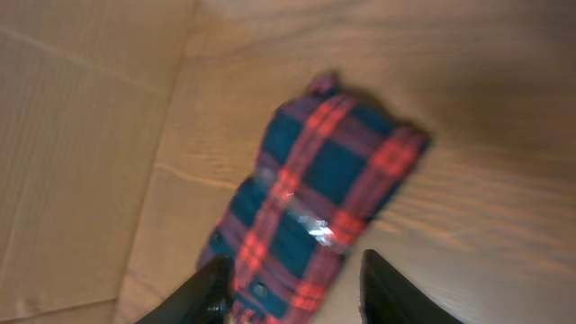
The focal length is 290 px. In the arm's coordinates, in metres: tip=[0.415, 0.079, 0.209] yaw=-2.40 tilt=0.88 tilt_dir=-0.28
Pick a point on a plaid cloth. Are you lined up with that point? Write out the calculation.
Plaid cloth: pixel (314, 194)
Spot straight below the gripper: (412, 251)
Gap right in the image: about -0.075 m
Gap up in the image: about 0.053 m
Image right, in the arm's axes = (cos(yaw), sin(yaw)) = (cos(-2.40), sin(-2.40)) = (-0.737, -0.675)
Image up, in the arm's axes = (-sin(yaw), cos(yaw)) = (0.675, -0.737)
Move = gap right * image right + gap up * image up = -0.075 * (-0.737, -0.675) + 0.053 * (0.675, -0.737) = (0.091, 0.012) m
Goal = tip + move = (0.415, 0.079) + (0.091, 0.012) = (0.506, 0.091) m
Distance to move = sqrt(0.091^2 + 0.012^2) = 0.092 m
Lined up (within 0.02 m)? 0.092 >= 0.02, so no
